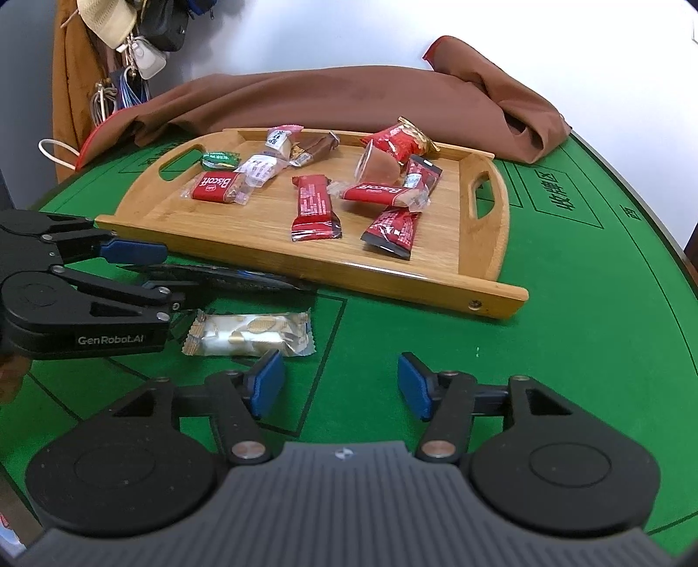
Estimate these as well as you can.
point x=291, y=291 vs point x=419, y=377, which is further away
Answer:
point x=291, y=291
Which is at less depth: point x=229, y=149 or point x=300, y=45?
Answer:
point x=229, y=149
Depth order question: does point x=148, y=401 come after point x=584, y=344 going away from the camera?
Answer:
no
Quick one: depth of point x=206, y=422, in mm?
Answer:
136 millimetres
Tell me the distance between point x=291, y=291 and point x=229, y=149. I need it in mm.
Answer:
284 millimetres
